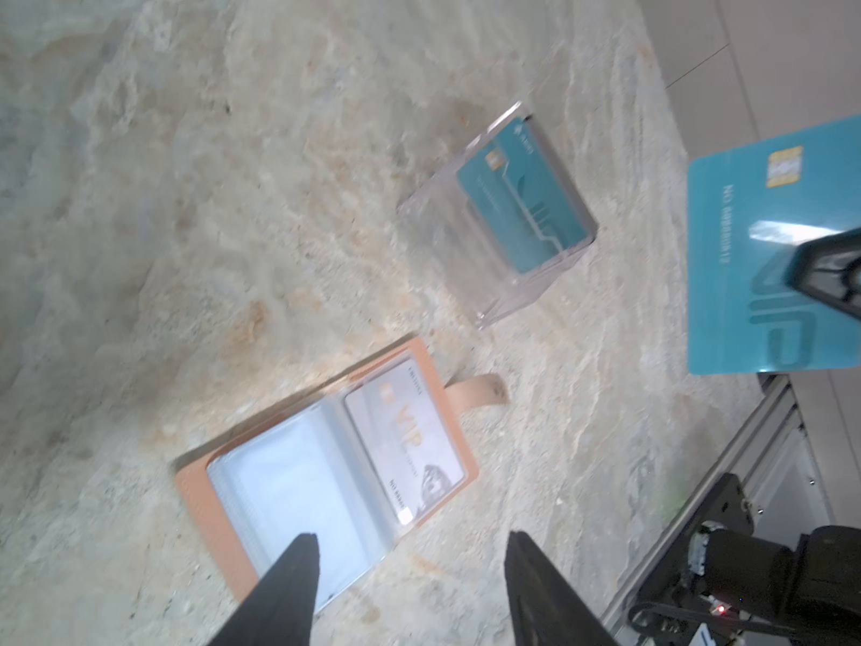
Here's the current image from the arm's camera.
Sweeping a vertical line from the image's left edge toward its right, would it reach the light blue card near (791, 189) before the pale plastic VIP credit card near (393, 409)?
Answer:
no
Suppose the light blue card near (791, 189) got nudged directly away from the pale plastic VIP credit card near (393, 409). Would it move to the left or right in the image?
Answer:
right
Is the sign of range_to(the pale plastic VIP credit card near (393, 409)) minus range_to(the light blue card near (791, 189)) negative or positive?
Answer:
positive
If the light blue card near (791, 189) and the pale plastic VIP credit card near (393, 409) were slid sideways until both sat on one line of sight from the camera, which would block the view of the other, the pale plastic VIP credit card near (393, 409) or the light blue card near (791, 189)?
Answer:
the light blue card
